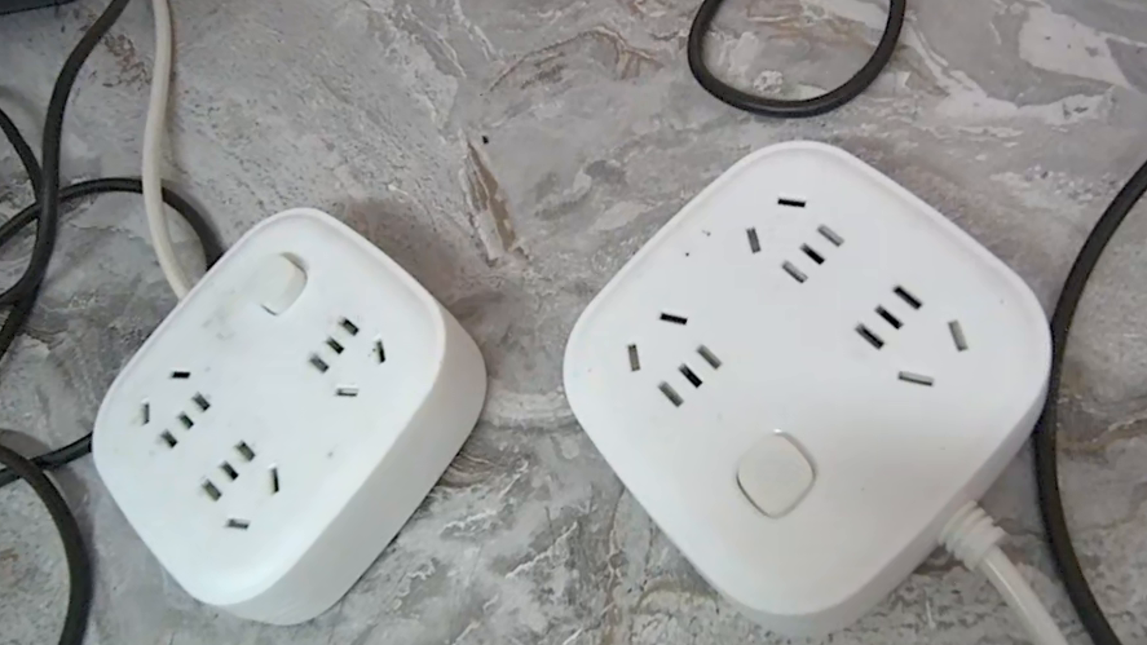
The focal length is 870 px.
| the white square power strip near <811, 349> grip opening (m) | 0.100 |
| the white square power strip near <811, 349> z-depth (m) | 0.209 |
